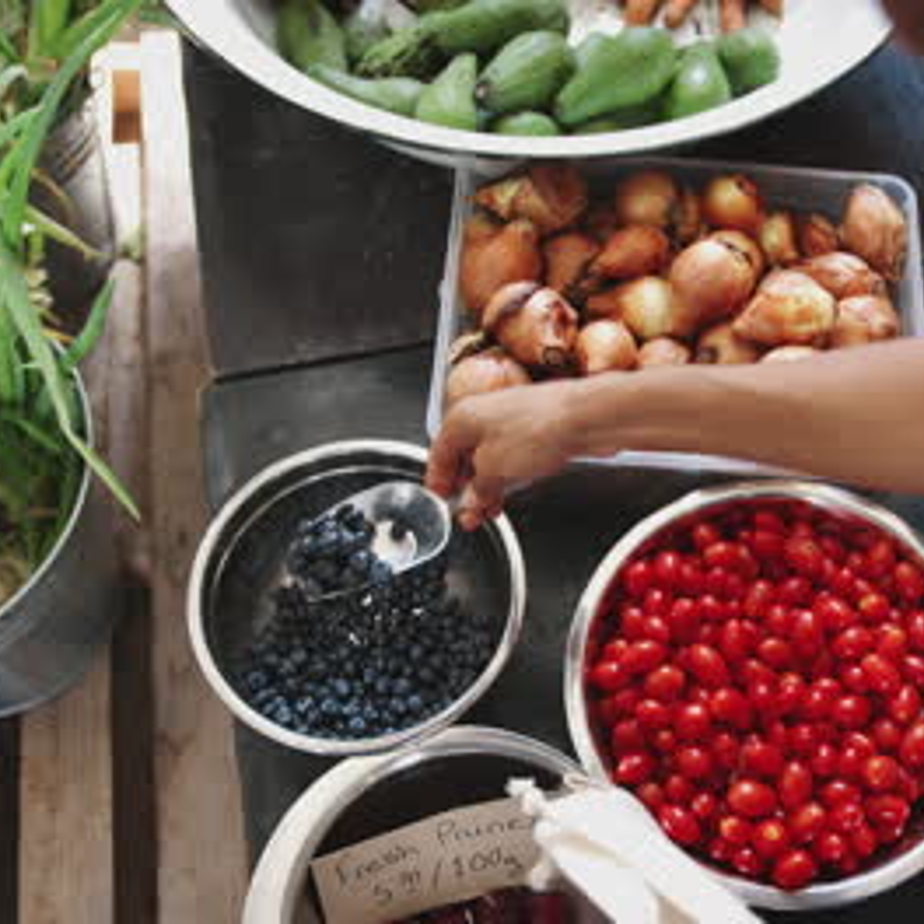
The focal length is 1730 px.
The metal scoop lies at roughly 1.32 m from the camera.
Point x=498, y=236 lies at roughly 1.35 m from the camera.
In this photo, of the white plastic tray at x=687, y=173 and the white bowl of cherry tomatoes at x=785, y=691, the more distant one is the white plastic tray.
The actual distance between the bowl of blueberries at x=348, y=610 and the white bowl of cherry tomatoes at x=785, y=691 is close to 0.33 m.
